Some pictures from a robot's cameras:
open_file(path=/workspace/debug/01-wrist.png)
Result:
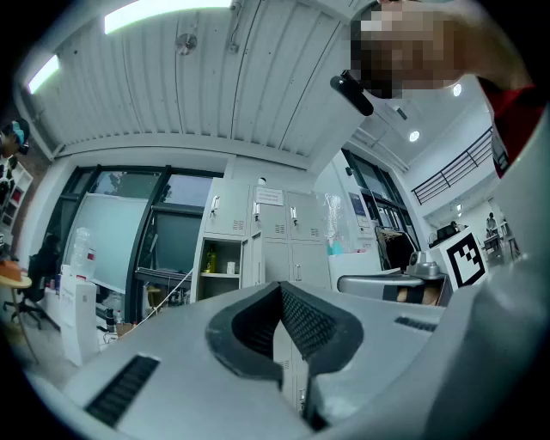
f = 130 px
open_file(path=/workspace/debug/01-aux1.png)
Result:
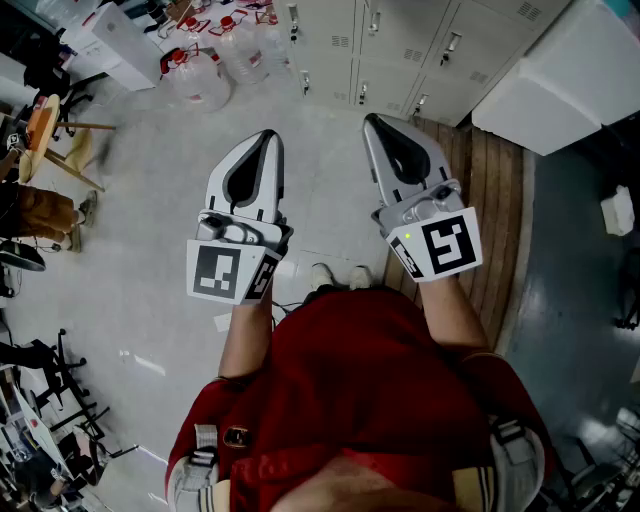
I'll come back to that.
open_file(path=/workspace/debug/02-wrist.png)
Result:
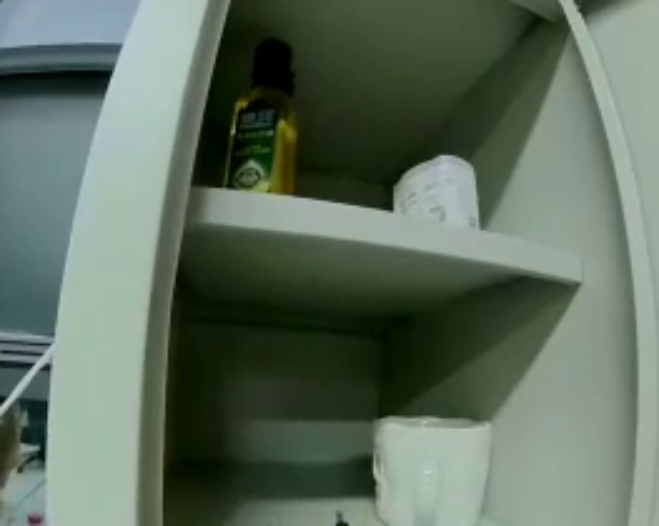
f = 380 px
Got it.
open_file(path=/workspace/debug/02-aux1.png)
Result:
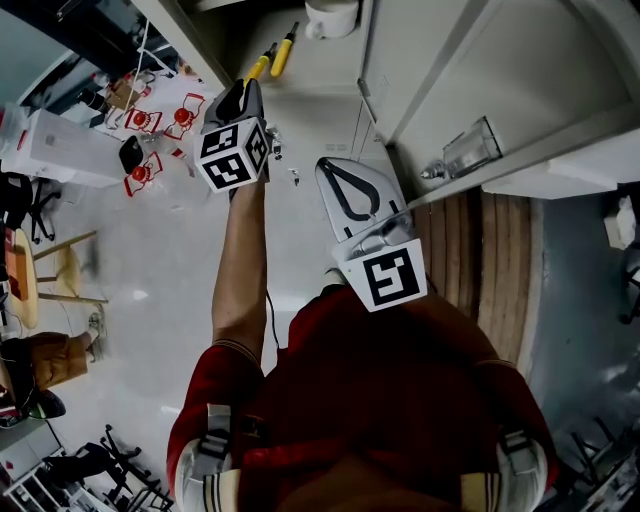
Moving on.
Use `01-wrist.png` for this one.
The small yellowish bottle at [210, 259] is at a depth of 2.7 ft.
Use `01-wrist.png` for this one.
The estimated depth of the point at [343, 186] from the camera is 7.2 ft.
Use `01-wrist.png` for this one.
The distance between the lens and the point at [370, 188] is 11.0 ft.
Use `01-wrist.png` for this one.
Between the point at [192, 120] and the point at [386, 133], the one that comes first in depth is the point at [192, 120].
